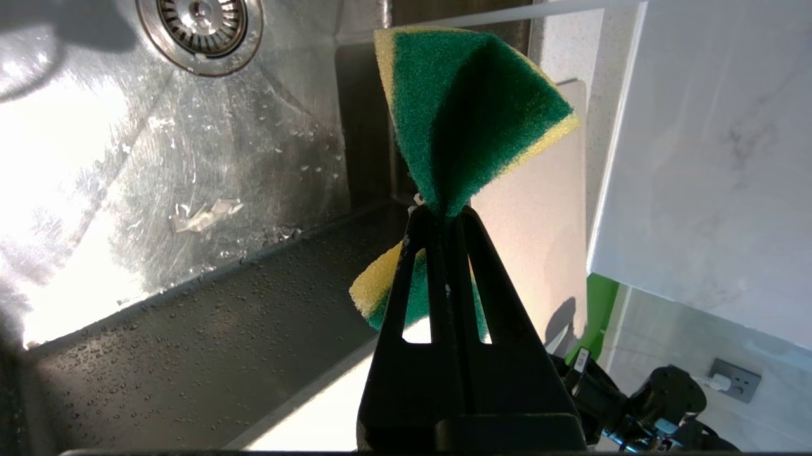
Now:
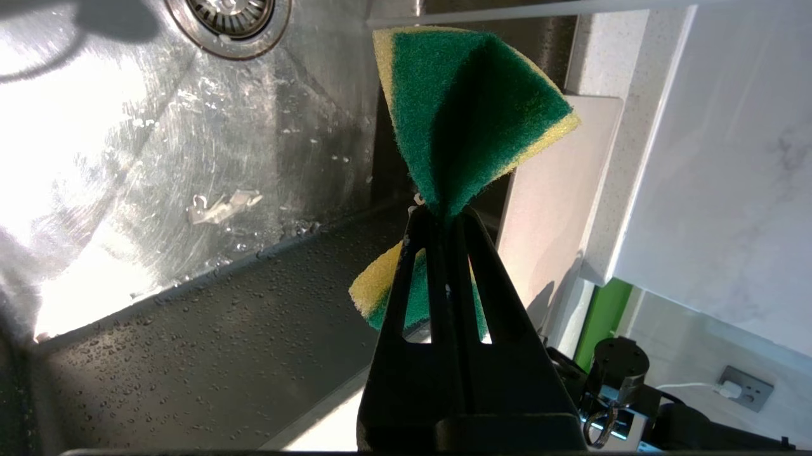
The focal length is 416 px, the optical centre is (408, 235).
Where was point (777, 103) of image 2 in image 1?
[725, 97]
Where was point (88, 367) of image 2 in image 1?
[76, 369]
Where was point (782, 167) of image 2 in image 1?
[735, 157]
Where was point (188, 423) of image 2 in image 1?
[171, 416]
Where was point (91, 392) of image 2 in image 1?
[78, 393]
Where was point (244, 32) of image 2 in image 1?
[219, 50]
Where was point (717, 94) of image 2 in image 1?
[671, 91]
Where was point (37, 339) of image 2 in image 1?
[26, 346]
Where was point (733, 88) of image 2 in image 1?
[685, 85]
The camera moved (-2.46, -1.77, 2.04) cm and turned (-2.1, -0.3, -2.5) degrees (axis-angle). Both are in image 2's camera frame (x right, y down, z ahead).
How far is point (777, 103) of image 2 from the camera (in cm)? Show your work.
In image 1: (725, 97)
Lens distortion: small
Without the rotation = (725, 97) rotated by (2.1, 0.3, 2.5) degrees = (739, 94)
Parallax in x = 739 - 777 = -38 px
Pixels from centre = 739 - 408 = 331 px
Depth = (focal length · move right - pixels from centre · move ahead) / parallax = (416 · (-2.46) - 331 · 2.04) / (-38) = (-1023.36 - 675.24) / (-38) = -1698.6 / (-38) = 44.7 cm
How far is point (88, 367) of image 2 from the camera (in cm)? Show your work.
In image 1: (76, 369)
Lens distortion: small
Without the rotation = (76, 369) rotated by (2.1, 0.3, 2.5) degrees = (78, 338)
Parallax in y = 338 - 367 = -29 px
Pixels from centre = 338 - 235 = 103 px
Depth = (focal length · move down - pixels from centre · move ahead) / parallax = (416 · (-1.77) - 103 · 2.04) / (-29) = (-736.32 - 210.12) / (-29) = -946.44 / (-29) = 32.6 cm
